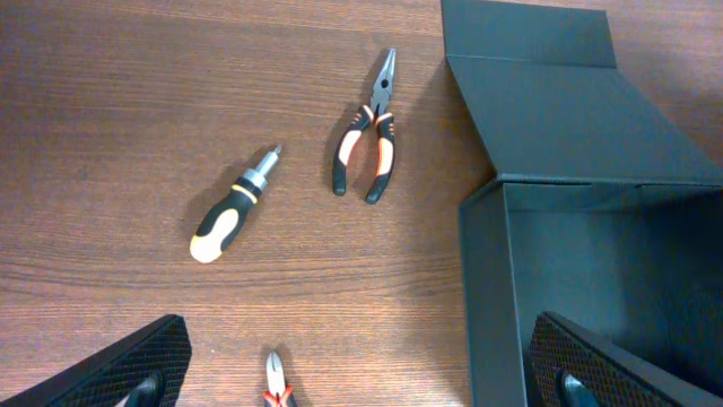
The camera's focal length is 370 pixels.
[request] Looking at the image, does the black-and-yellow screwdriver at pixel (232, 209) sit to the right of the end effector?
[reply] no
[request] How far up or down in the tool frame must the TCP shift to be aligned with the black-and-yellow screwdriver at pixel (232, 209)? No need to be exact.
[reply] down 6 cm
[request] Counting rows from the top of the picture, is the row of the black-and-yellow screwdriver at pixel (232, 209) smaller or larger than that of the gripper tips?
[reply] smaller
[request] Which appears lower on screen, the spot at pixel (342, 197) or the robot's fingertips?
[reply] the robot's fingertips
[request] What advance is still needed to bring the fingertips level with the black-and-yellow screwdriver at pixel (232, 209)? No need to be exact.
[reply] around 19 cm
